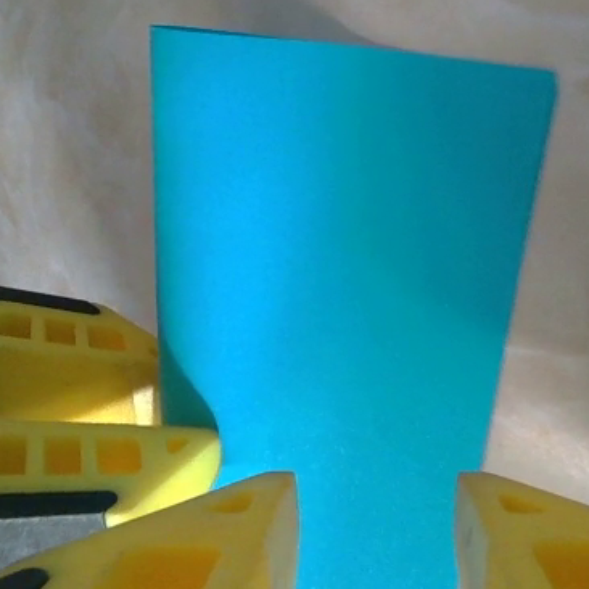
Moving straight along its axis, the tool tip reaches the level of the teal paper sheet near column 346, row 185 after 44 mm.
In the gripper's frame, the teal paper sheet near column 346, row 185 sits relative to its pointing line, up or down, at 34 mm up.
The arm's lateral step to align the jaws with the teal paper sheet near column 346, row 185 is 5 mm to the left.
